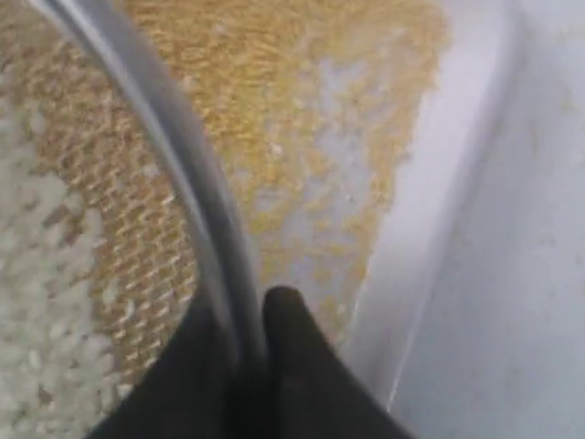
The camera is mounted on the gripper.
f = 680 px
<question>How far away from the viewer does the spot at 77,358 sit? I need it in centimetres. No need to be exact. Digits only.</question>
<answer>13</answer>
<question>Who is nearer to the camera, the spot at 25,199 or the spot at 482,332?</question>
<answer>spot at 25,199</answer>
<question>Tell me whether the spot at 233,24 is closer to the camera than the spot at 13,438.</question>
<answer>no</answer>
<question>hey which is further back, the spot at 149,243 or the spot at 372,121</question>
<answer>spot at 372,121</answer>
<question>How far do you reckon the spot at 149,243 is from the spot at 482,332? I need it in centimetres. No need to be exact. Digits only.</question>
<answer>11</answer>
